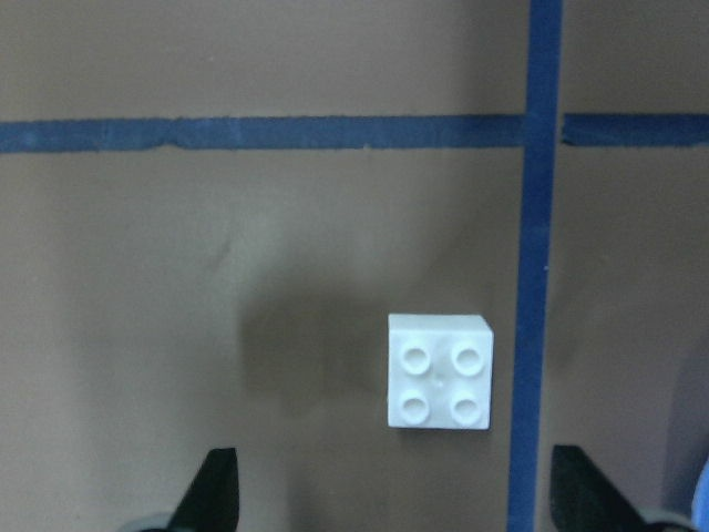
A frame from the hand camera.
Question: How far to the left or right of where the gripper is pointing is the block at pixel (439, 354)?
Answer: Right: 0.012 metres.

